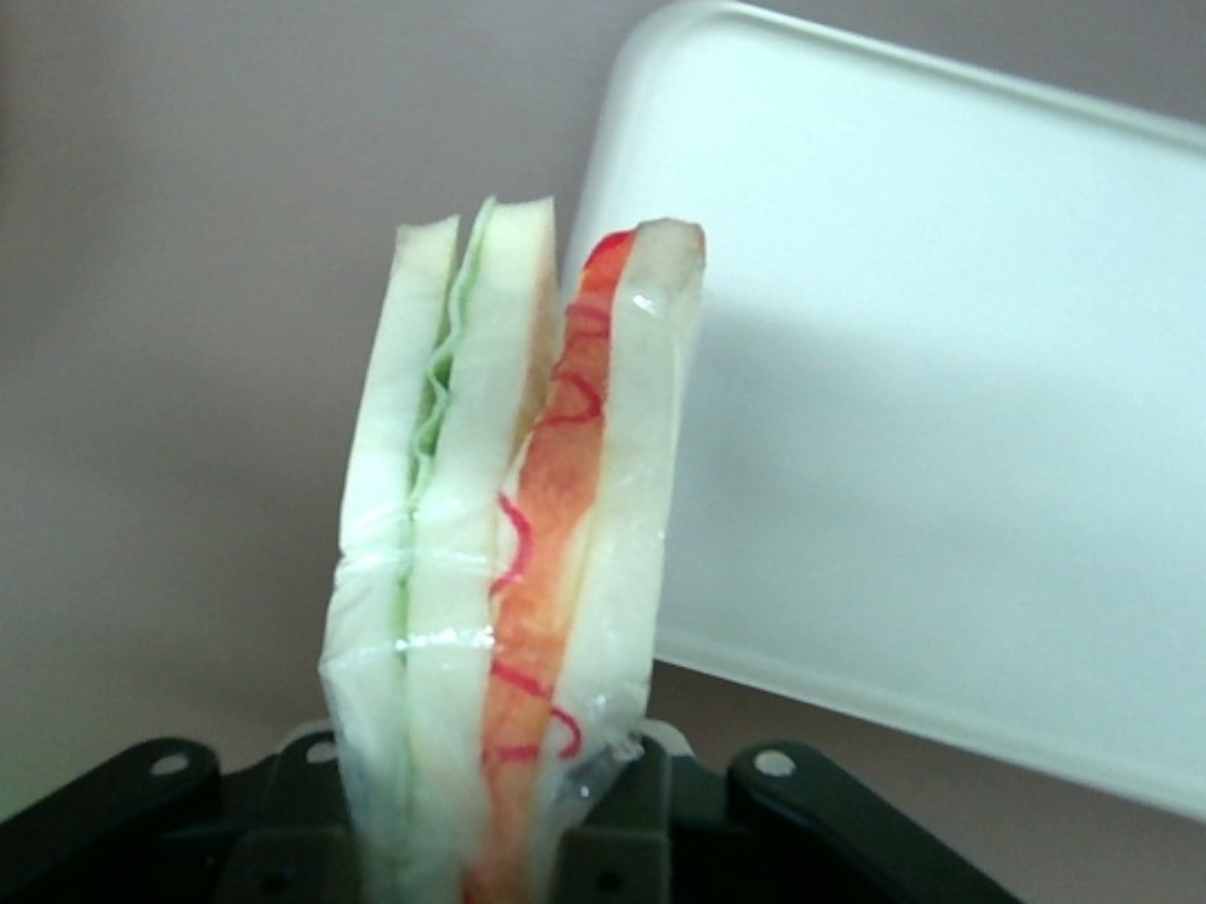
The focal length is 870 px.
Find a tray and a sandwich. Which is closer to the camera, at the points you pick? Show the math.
Tray: pixel (967, 412), depth ≈ 34.8 cm
Sandwich: pixel (509, 567), depth ≈ 10.8 cm
Depths: 10.8 < 34.8
Closer to the camera: sandwich
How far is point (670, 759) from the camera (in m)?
0.111
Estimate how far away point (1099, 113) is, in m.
0.312
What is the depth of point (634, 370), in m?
0.122
